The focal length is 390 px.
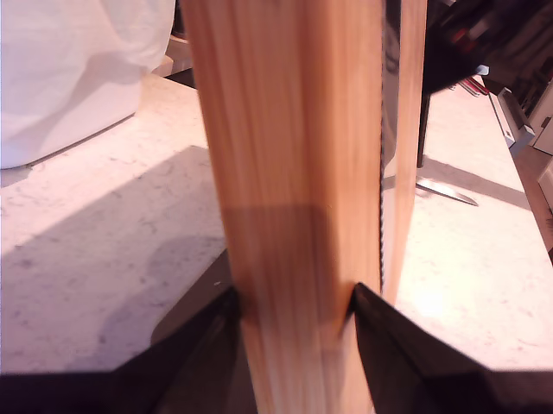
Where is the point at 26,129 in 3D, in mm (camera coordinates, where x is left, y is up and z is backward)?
(189, 62, -285)

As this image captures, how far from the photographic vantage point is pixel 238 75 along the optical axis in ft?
0.259

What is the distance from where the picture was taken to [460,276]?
31.6cm

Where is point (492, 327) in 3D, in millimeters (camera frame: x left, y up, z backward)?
(-144, -79, -276)

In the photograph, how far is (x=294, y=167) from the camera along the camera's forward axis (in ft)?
0.281

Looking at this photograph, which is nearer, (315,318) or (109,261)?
(315,318)

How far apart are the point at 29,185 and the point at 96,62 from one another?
4.38 inches

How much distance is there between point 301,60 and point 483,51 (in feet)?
1.164

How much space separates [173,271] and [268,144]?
19.0cm

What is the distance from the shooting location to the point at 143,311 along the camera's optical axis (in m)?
0.224

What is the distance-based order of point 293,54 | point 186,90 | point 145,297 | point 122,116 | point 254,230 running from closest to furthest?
point 293,54, point 254,230, point 145,297, point 122,116, point 186,90

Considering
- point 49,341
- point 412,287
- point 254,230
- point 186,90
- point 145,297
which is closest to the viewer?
point 254,230

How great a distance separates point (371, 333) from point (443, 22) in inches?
13.79

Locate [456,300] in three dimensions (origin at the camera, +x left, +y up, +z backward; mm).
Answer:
(-126, -64, -290)

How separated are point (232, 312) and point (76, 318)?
0.140 metres

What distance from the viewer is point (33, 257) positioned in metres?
0.239

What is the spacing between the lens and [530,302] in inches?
12.16

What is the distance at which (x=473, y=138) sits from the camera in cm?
61.3

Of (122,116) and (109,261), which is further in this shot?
(122,116)

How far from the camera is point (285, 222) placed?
0.092m

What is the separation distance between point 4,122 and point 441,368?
0.999 feet

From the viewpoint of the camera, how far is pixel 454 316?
0.277 meters

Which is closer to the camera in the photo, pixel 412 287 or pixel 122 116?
pixel 412 287
